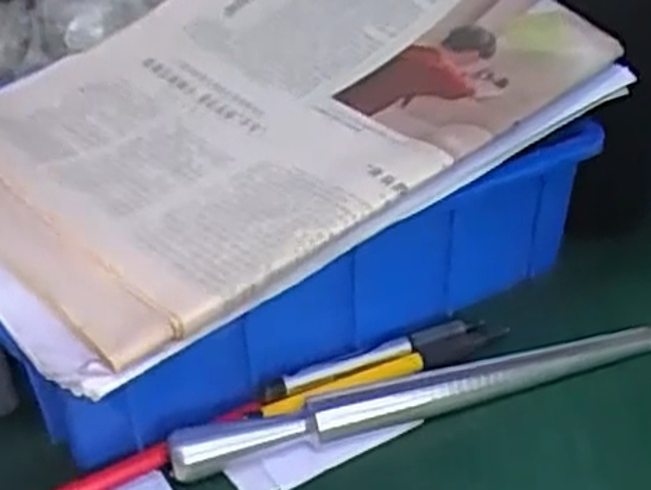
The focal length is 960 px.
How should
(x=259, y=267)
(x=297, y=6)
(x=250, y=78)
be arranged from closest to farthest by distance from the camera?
(x=259, y=267)
(x=250, y=78)
(x=297, y=6)

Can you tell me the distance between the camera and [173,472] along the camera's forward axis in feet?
1.323

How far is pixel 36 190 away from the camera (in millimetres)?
408

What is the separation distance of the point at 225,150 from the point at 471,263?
131 millimetres

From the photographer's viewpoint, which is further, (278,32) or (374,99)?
(278,32)

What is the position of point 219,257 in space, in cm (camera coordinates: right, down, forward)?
(-4.0, 0.5, 37.0)

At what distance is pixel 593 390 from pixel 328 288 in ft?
0.450

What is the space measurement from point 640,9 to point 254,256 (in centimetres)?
24.1

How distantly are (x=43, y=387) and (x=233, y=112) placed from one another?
0.150m

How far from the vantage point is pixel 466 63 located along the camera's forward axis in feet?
1.504

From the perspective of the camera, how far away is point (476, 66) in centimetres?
45.6

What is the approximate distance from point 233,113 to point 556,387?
19.9cm

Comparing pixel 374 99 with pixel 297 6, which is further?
pixel 297 6

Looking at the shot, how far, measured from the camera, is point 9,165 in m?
0.431

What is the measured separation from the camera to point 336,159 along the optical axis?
0.411 meters

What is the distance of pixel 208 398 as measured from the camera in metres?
0.433

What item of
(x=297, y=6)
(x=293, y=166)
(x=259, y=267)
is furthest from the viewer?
(x=297, y=6)

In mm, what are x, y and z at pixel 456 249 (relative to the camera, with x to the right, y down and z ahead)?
(62, 2, 451)

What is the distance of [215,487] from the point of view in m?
0.408

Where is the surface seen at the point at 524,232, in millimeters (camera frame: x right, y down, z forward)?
(101, -7, 478)

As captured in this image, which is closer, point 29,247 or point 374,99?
point 29,247

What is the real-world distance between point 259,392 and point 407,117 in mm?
141

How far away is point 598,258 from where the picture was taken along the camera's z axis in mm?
542
